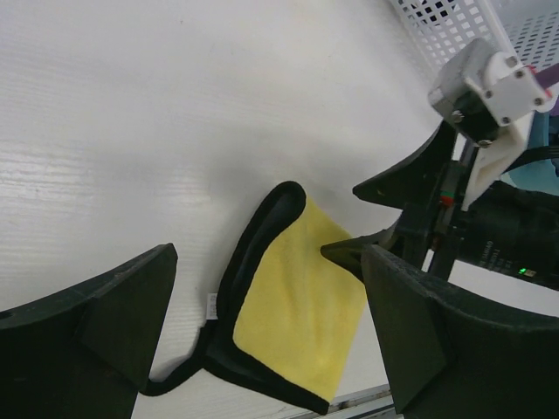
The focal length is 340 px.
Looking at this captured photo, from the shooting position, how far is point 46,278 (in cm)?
21.0

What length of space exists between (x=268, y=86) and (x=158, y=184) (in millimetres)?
131

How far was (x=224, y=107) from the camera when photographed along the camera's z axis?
277 mm

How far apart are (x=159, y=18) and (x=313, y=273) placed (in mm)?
240

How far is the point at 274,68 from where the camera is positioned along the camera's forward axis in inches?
12.00

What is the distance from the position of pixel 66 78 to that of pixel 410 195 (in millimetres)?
269

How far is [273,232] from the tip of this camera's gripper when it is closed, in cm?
13.8

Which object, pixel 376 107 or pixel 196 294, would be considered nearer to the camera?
pixel 196 294

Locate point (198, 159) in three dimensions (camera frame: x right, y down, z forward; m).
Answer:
(-0.065, -0.043, 0.265)

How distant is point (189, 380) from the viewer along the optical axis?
254 millimetres

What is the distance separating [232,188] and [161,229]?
0.065m

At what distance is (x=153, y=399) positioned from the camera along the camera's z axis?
0.788ft

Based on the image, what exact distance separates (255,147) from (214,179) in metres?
0.047

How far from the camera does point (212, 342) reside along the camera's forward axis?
0.846 ft

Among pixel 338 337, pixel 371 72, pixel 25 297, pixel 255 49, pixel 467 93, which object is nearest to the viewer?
pixel 467 93

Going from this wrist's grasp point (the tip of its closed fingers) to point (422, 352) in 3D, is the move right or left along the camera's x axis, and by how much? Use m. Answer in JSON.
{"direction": "right", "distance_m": 0.043}

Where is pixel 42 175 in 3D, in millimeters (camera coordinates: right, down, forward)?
(-150, -24, 211)

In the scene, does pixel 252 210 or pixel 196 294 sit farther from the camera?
pixel 252 210

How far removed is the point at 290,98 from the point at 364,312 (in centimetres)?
22.4

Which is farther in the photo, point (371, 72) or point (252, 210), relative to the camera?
point (371, 72)

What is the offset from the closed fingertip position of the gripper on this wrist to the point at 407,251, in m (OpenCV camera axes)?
(0.077, 0.005, 0.045)

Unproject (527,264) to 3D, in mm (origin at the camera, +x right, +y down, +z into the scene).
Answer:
(145, 30, 200)

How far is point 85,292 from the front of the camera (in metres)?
0.092

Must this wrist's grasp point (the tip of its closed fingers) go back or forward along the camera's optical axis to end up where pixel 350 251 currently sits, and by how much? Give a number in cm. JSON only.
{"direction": "forward", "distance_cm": 10.9}

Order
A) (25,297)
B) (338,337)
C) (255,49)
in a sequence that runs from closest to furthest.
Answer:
(25,297)
(255,49)
(338,337)

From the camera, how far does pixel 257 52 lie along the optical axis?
0.296m

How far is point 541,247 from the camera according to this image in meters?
0.193
